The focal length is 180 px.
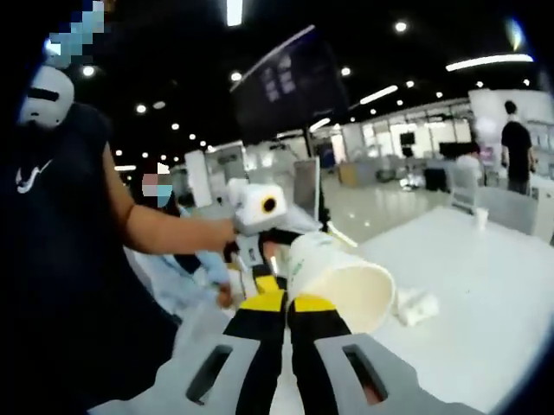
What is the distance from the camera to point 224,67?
194.1 cm

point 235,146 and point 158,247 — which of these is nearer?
point 158,247

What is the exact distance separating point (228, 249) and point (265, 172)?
6592 mm

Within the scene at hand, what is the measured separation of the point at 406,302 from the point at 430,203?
3.806 m

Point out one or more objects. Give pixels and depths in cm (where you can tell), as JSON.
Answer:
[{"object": "glossy bench", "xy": [467, 285]}, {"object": "crumpled white paper wad", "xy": [416, 306], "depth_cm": 29.5}, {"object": "cup", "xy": [339, 280]}]

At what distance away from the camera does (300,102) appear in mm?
539

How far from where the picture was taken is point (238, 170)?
6.657 meters

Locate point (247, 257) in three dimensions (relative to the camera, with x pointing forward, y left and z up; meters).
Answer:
(0.229, 0.051, -0.061)

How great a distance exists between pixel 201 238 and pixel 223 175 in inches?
270.07

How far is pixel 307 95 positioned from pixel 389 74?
4.029 m

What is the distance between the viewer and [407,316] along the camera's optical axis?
288mm

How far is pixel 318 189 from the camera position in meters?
0.615

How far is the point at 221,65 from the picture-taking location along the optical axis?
1870mm

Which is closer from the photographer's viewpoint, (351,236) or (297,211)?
(297,211)

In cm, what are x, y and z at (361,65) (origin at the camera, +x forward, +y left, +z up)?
(245.9, -143.1, 277.4)

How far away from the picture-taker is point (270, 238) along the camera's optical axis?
0.940ft

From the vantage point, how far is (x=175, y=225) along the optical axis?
294 millimetres

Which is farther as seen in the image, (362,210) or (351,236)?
(362,210)
